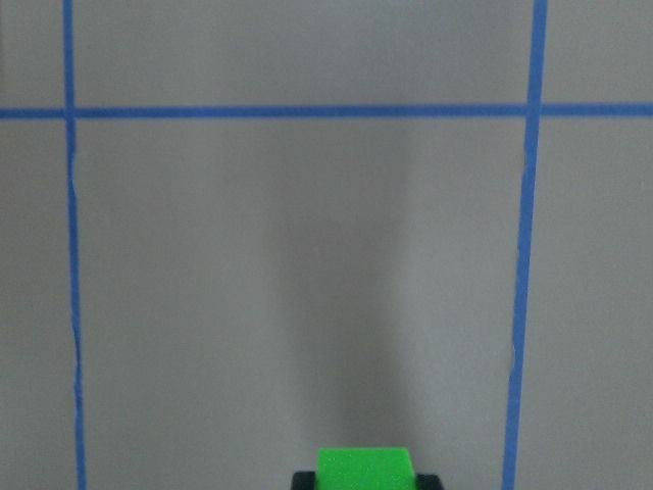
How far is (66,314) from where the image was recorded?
453 millimetres

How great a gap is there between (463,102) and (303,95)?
13.0 centimetres

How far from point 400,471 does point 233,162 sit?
0.314m

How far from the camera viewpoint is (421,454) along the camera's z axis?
0.407 meters

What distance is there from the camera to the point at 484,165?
1.233 feet

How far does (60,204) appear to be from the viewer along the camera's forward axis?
443 mm

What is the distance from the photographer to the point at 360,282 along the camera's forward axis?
402mm

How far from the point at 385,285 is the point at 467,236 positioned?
0.079m

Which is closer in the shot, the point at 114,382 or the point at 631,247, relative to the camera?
the point at 631,247

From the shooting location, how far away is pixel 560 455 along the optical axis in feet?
1.269

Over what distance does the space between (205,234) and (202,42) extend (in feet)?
0.542

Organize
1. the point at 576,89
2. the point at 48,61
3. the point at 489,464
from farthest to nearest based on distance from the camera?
1. the point at 48,61
2. the point at 489,464
3. the point at 576,89

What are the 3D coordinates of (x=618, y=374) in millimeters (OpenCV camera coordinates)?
(231, 104, 374)

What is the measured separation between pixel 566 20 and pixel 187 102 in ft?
1.024

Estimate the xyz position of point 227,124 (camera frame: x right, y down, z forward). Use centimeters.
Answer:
(-8.7, -10.3, 40.9)

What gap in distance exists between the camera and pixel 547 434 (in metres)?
0.387

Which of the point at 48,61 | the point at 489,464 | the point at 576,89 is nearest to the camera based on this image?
the point at 576,89

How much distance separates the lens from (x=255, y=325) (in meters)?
0.422

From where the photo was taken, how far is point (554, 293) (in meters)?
0.376

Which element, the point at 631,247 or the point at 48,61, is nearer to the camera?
the point at 631,247

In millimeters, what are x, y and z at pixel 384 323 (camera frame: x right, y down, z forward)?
(48, 68, 401)

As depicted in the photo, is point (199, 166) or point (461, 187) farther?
point (199, 166)

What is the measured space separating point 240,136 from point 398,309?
0.660 feet
